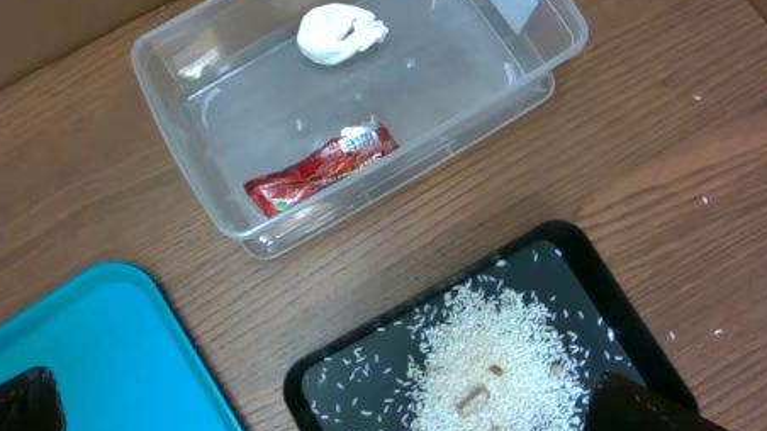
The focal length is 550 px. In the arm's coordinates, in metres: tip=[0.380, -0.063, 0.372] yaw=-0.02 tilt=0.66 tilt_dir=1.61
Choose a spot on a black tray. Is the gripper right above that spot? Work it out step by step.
Black tray: at (554, 265)
Going straight down, the gripper lands at: (343, 341)
Gap right in the image: about 0.181 m
Gap up in the image: about 0.065 m
Image right, in the arm's axes = (cos(yaw), sin(yaw)) = (cos(-0.02), sin(-0.02)) = (1.000, -0.020)
Image up, in the arm's axes = (-sin(yaw), cos(yaw)) = (0.020, 1.000)
Move = gap right * image right + gap up * image up = 0.181 * (1.000, -0.020) + 0.065 * (0.020, 1.000) = (0.182, 0.061) m
Target = tip + move = (0.380, -0.063) + (0.182, 0.061) = (0.562, -0.002) m
Length of the move = sqrt(0.182^2 + 0.061^2) = 0.192 m
Lined up (within 0.02 m)? 0.192 >= 0.02, so no
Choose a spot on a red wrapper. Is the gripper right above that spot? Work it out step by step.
Red wrapper: at (365, 141)
Going straight down, the gripper lands at: (343, 341)
Gap right in the image: about 0.021 m
Gap up in the image: about 0.173 m
Image right, in the arm's axes = (cos(yaw), sin(yaw)) = (cos(-0.02), sin(-0.02)) = (1.000, -0.020)
Image up, in the arm's axes = (-sin(yaw), cos(yaw)) = (0.020, 1.000)
Move = gap right * image right + gap up * image up = 0.021 * (1.000, -0.020) + 0.173 * (0.020, 1.000) = (0.024, 0.173) m
Target = tip + move = (0.380, -0.063) + (0.024, 0.173) = (0.404, 0.110) m
Length of the move = sqrt(0.024^2 + 0.173^2) = 0.175 m
Lined up (within 0.02 m)? 0.175 >= 0.02, so no
